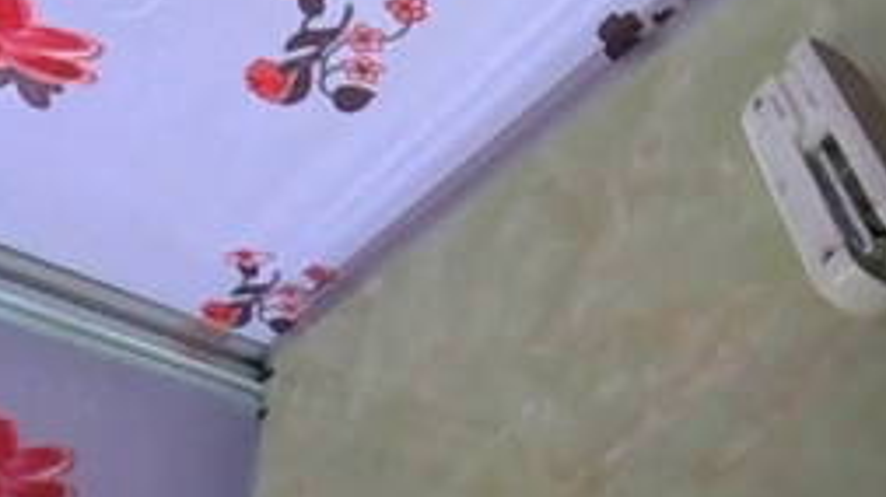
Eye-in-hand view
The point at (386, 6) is 8.6 centimetres above the work surface.
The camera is 30.0 centimetres above the work surface.
